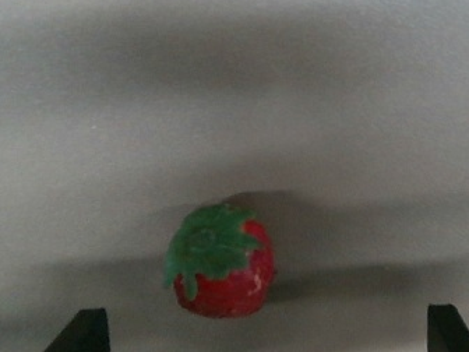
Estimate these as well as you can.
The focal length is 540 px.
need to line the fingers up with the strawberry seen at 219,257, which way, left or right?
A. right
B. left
B.
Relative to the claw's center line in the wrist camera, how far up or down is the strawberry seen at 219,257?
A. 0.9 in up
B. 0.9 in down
A.
